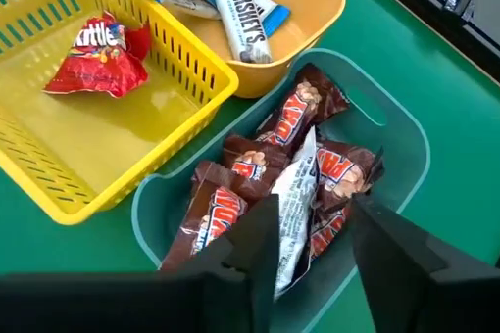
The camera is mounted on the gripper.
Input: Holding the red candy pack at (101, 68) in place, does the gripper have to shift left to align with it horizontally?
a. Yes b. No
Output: a. Yes
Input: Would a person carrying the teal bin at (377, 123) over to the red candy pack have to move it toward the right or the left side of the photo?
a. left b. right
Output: a. left
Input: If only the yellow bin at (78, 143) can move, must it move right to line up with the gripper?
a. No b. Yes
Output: b. Yes
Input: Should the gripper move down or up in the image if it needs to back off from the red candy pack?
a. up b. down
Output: b. down
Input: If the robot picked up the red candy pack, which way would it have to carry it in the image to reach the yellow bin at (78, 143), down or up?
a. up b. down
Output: b. down
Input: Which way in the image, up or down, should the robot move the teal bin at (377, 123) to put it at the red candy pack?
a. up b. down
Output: a. up
